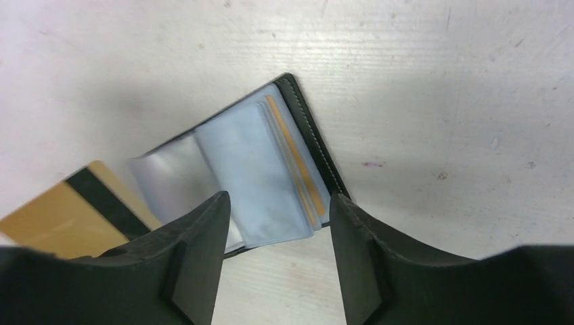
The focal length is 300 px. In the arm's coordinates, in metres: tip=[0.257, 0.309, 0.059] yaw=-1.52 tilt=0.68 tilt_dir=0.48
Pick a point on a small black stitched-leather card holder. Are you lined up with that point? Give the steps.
Small black stitched-leather card holder: pixel (252, 154)
Where the gripper would land if it went straight down: (301, 173)
Offset right in the picture ≈ -0.034 m
Offset up in the picture ≈ 0.011 m
Picture right, in the arm's axes = (cos(yaw), sin(yaw)) = (cos(-1.52), sin(-1.52)) = (0.051, -0.999)
Picture up, in the arm's axes = (-sin(yaw), cos(yaw)) = (0.999, 0.051)
Move = offset right · picture right + offset up · picture up = -0.034 · (0.051, -0.999) + 0.011 · (0.999, 0.051) = (0.009, 0.035) m
New position = tip + move = (0.257, 0.309) + (0.009, 0.035) = (0.266, 0.344) m
Distance to move = √(0.009² + 0.035²) = 0.036 m
Lined up (within 0.02 m)? 0.036 ≥ 0.02, so no
